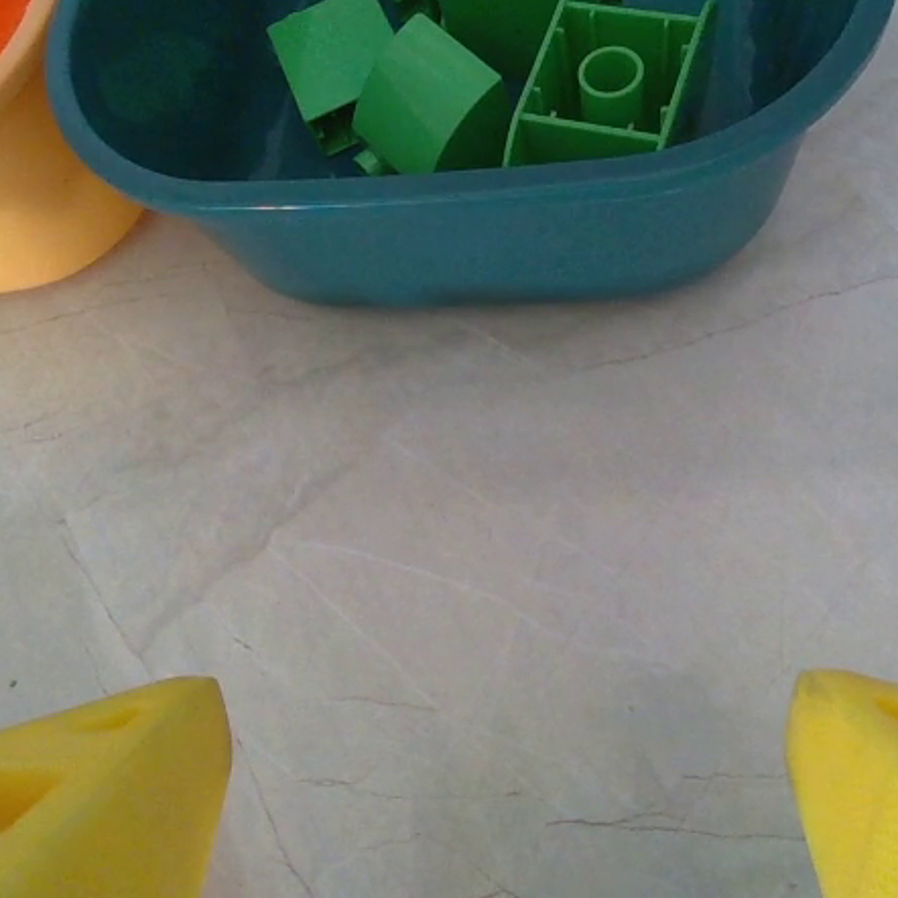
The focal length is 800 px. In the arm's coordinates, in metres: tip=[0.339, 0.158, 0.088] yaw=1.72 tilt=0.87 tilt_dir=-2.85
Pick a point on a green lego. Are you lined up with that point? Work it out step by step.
Green lego: pixel (616, 86)
Going straight down, the gripper lands at: (564, 730)
Offset right in the picture ≈ 0.020 m
Offset up in the picture ≈ 0.127 m
Picture right, in the arm's axes = (cos(yaw), sin(yaw)) = (cos(1.72), sin(1.72)) = (-0.149, 0.989)
Picture up, in the arm's axes = (-sin(yaw), cos(yaw)) = (-0.989, -0.149)
Move = offset right · picture right + offset up · picture up = 0.020 · (-0.149, 0.989) + 0.127 · (-0.989, -0.149) = (-0.129, 0.001) m
Target = tip + move = (0.339, 0.158) + (-0.129, 0.001) = (0.210, 0.159) m
Length of the move = √((-0.129)² + 0.001²) = 0.129 m
Lined up (within 0.02 m)? 0.129 ≥ 0.02, so no
